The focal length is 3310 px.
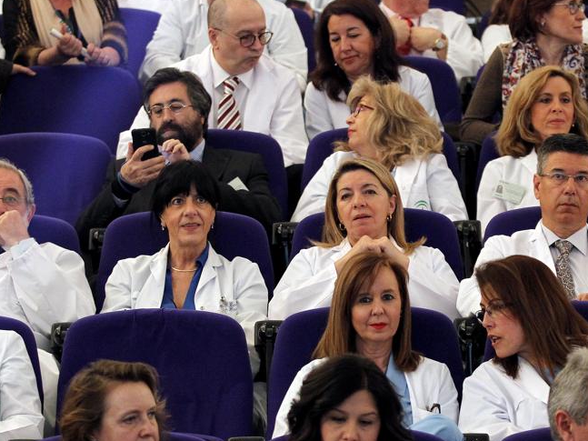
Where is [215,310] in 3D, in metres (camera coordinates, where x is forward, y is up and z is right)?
(9.80, -0.27, -0.23)

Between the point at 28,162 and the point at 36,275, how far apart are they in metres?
1.97

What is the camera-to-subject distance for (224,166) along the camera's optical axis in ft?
36.9

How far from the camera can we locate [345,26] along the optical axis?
1251 cm

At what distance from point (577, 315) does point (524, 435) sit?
3.09ft

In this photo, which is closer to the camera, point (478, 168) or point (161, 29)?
point (478, 168)

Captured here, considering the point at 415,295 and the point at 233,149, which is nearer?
the point at 415,295

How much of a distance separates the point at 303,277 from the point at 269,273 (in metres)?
0.38

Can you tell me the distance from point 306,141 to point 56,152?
1.39 meters

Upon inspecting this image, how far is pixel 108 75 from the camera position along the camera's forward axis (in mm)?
12904

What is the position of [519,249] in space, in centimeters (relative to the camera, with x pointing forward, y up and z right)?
(990, -9, 67)

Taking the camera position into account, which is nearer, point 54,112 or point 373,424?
point 373,424

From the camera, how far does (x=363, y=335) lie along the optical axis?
8.47m

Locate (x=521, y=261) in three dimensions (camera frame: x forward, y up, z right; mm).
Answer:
(8522, -105, 585)

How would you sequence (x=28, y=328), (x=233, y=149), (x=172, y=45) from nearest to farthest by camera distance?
(x=28, y=328), (x=233, y=149), (x=172, y=45)

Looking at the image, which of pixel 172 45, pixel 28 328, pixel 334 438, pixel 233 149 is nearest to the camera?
pixel 334 438

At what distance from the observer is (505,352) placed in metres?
8.44

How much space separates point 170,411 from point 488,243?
1.47 metres

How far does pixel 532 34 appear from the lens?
41.1ft

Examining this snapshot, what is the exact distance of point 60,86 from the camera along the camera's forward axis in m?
12.9

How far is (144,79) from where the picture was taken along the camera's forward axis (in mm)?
14004

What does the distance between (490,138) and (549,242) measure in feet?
6.24

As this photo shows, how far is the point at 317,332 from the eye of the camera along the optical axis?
868cm
